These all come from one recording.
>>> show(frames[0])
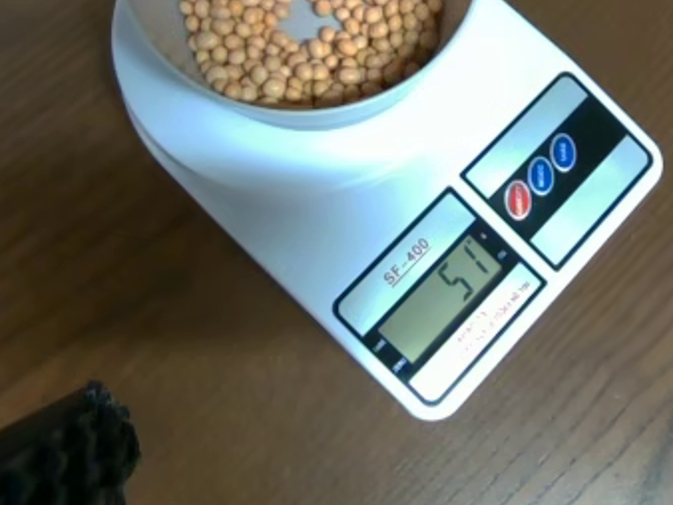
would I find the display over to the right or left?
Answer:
right
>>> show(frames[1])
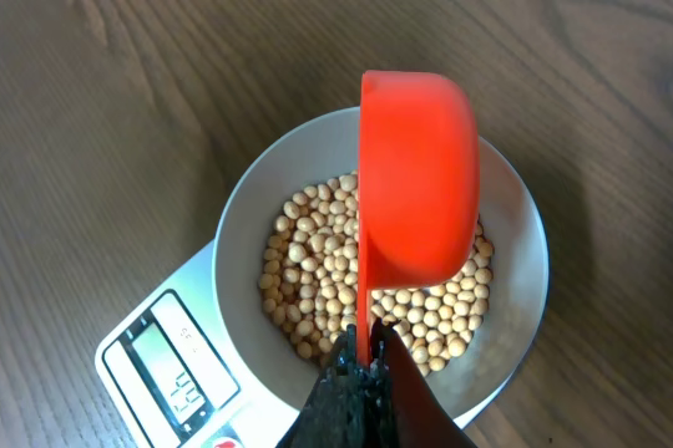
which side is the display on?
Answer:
left
